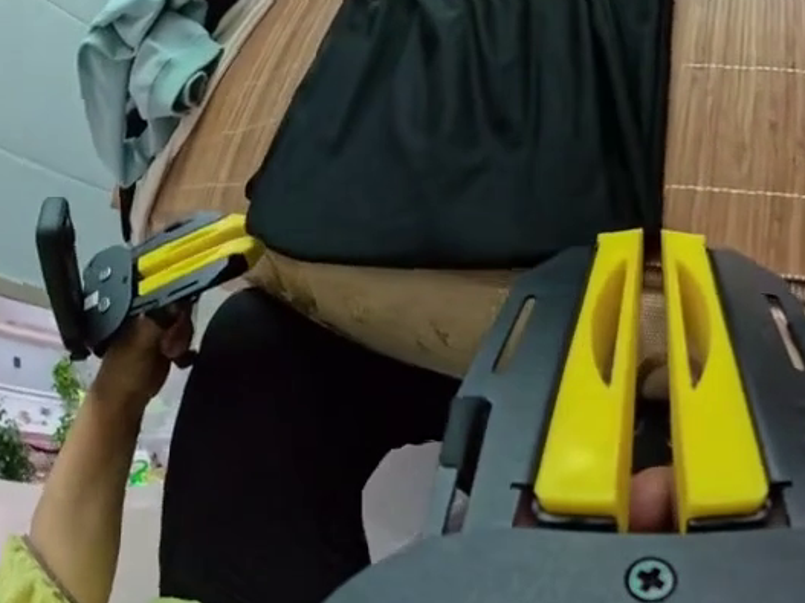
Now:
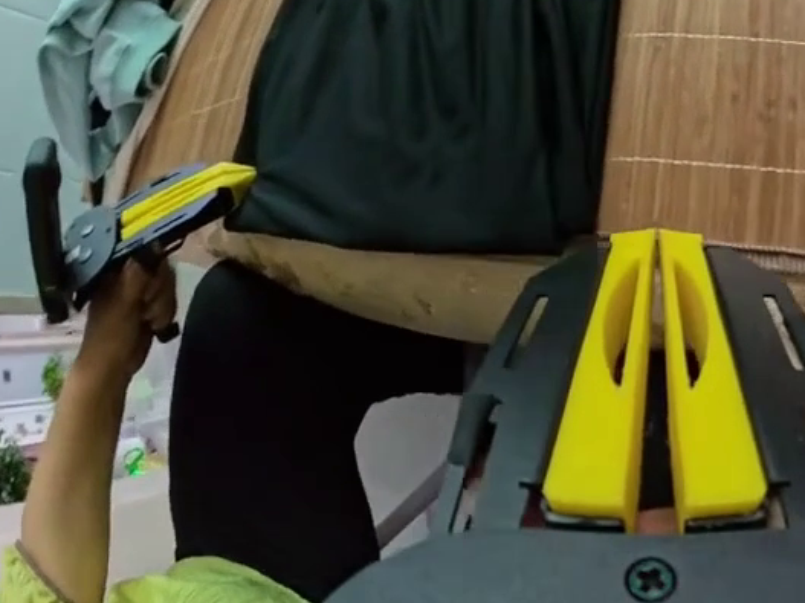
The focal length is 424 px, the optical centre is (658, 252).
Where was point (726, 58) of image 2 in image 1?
[764, 88]
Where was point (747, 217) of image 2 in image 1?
[789, 245]
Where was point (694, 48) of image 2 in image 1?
[731, 78]
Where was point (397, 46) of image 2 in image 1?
[439, 71]
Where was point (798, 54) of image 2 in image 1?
out of view
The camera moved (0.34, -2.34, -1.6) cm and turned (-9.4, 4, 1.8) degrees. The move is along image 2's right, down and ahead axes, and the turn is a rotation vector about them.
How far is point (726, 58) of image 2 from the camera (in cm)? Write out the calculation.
In image 1: (764, 88)
Lens distortion: too large to triangulate
Depth by eye ≈ 25.6 cm
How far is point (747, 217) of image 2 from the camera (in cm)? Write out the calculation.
In image 1: (789, 245)
Lens distortion: small
Without the rotation = (789, 245) rotated by (9.4, -4, -1.8) degrees = (758, 172)
Disparity in y = 172 − 217 = -45 px
Pixels from centre = 172 − 252 = -80 px
Depth = (focal length × move down − pixels from centre × move ahead) / disparity = (424 × (-2.34) − (-80) × (-1.6)) / (-45) = (-992.16 − 128) / (-45) = -1120.16 / (-45) = 24.9 cm
